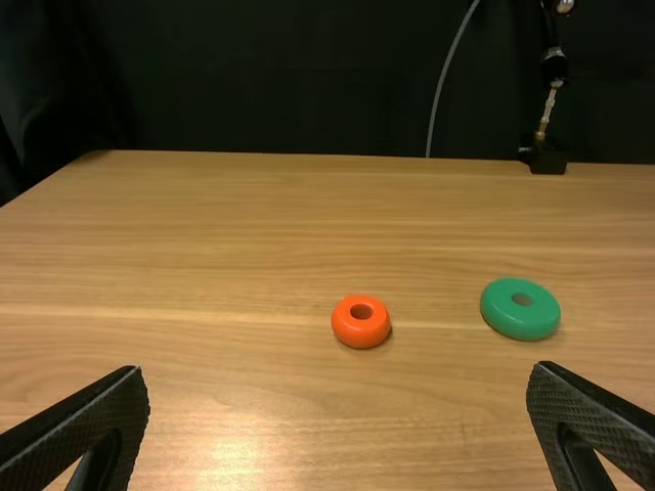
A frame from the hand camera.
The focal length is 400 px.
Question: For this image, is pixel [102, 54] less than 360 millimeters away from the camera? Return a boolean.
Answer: False

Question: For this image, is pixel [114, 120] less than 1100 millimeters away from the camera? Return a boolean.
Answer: True

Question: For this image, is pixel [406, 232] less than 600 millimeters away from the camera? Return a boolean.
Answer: True

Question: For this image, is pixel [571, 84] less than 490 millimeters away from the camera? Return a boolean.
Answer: False

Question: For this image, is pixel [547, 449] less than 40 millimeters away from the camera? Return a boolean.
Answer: False

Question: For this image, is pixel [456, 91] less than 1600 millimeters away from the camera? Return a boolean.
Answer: True

